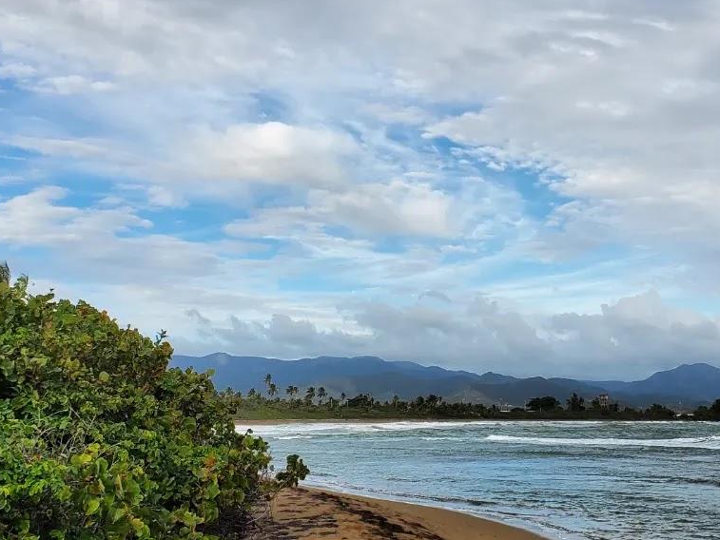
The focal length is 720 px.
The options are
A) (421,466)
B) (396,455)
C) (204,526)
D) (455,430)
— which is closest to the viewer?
(204,526)

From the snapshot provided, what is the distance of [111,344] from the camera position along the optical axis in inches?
347

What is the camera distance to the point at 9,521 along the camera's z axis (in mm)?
5644

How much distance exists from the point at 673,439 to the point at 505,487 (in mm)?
33871

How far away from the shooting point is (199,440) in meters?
9.46

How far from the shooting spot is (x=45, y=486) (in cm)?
538

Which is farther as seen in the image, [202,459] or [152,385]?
[152,385]

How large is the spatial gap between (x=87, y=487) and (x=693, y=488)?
1931 cm

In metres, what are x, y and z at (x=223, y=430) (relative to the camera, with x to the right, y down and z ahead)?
(-1.83, 2.23, 10.19)

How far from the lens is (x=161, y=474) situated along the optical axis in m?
7.59

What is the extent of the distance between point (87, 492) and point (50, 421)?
3.85ft

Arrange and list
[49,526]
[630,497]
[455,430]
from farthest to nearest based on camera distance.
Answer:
[455,430]
[630,497]
[49,526]

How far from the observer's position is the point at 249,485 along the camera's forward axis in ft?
32.6

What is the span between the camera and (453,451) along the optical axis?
38499mm

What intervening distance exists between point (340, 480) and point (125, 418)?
1655 cm

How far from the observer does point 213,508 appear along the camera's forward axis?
738 cm

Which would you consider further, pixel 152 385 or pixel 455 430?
pixel 455 430

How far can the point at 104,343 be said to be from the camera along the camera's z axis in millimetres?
8690

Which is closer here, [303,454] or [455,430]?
[303,454]

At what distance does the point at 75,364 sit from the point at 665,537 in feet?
35.2

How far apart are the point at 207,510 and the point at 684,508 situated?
13156 millimetres

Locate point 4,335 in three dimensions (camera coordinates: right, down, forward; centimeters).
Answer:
(-323, 62, 710)

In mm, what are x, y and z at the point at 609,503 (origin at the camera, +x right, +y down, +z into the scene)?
(6222, 5842, 17199)
